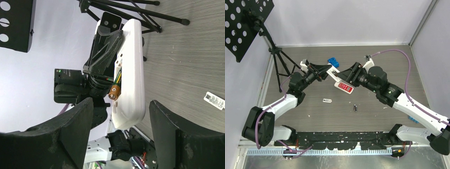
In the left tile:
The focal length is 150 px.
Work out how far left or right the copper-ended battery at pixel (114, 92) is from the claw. Left 8 mm
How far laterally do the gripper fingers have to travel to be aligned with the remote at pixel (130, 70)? Right 10 mm
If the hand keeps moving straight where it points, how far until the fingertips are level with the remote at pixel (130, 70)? 25 mm
